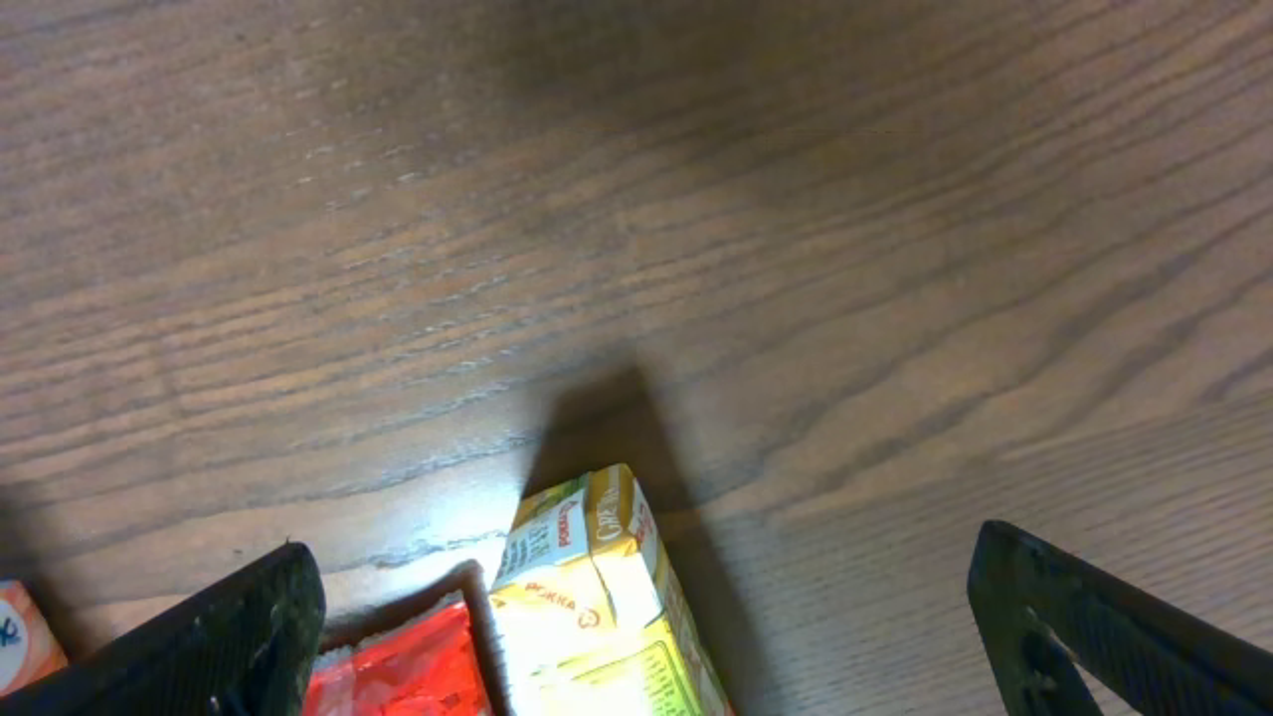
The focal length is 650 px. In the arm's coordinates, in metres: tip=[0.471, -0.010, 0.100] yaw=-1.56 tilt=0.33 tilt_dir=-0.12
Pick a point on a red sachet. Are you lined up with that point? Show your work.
Red sachet: pixel (408, 673)
Going straight down, the gripper lands at: (616, 433)
Error right in the picture ≈ -0.062 m
Error up in the picture ≈ -0.069 m
Picture right, in the arm's axes = (cos(yaw), sin(yaw)) = (cos(-1.56), sin(-1.56)) = (0.011, -1.000)
Picture up, in the arm's axes = (-sin(yaw), cos(yaw)) = (1.000, 0.011)
Move = error right × picture right + error up × picture up = -0.062 × (0.011, -1.000) + (-0.069) × (1.000, 0.011) = (-0.070, 0.061) m
Target = tip + move = (0.471, -0.010) + (-0.070, 0.061) = (0.401, 0.051) m
Distance to move = √((-0.070)² + 0.061²) = 0.093 m
Lined up (within 0.02 m)? 0.093 ≥ 0.02, so no
